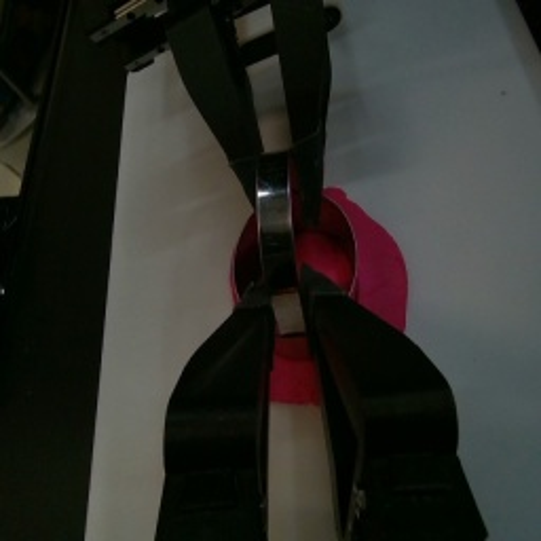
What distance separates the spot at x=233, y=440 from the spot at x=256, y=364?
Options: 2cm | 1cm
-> 2cm
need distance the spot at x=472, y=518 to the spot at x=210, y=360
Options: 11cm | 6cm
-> 6cm
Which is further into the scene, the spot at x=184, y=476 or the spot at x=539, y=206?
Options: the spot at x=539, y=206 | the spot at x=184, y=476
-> the spot at x=539, y=206
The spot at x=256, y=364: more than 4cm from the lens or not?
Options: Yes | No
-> Yes
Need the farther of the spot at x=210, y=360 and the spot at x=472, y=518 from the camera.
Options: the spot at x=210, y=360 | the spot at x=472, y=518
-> the spot at x=210, y=360
